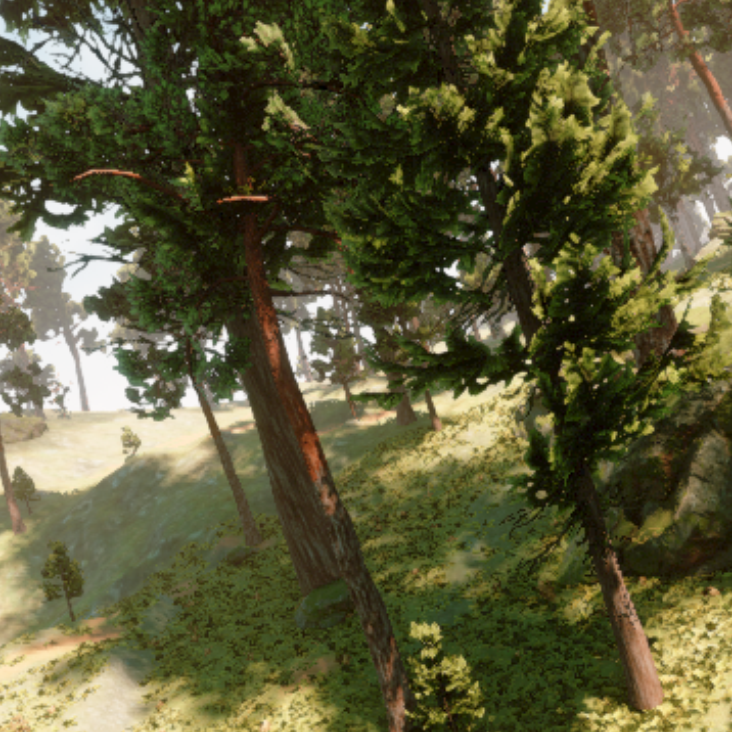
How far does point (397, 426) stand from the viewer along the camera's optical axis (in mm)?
42096

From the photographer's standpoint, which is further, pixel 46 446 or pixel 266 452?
pixel 46 446

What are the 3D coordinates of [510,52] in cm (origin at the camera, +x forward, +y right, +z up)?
(1271, 275, 583)

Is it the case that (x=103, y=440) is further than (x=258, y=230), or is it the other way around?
(x=103, y=440)

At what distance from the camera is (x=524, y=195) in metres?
12.4

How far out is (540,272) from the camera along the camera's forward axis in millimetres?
12258

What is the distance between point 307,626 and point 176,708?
5.19 metres

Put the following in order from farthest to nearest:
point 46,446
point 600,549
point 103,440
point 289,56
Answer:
point 103,440, point 46,446, point 289,56, point 600,549

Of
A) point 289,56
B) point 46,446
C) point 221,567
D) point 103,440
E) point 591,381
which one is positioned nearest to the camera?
point 591,381

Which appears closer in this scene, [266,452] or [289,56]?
[289,56]

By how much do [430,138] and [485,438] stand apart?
2319cm

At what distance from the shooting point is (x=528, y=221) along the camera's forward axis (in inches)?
527

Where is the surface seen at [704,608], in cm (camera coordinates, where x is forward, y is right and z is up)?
(1595, 876, -628)

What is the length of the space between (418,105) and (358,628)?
17.5 meters

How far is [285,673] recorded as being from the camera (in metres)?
20.9

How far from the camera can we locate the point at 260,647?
23428mm

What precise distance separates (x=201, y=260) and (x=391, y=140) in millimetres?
8033

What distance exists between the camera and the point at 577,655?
16857 mm

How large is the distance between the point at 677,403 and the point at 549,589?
23.0 ft

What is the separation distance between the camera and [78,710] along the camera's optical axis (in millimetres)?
21030

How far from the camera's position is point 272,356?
18.0 meters

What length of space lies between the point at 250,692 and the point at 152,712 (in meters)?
3.52

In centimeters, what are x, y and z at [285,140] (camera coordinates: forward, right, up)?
(1555, -178, 507)
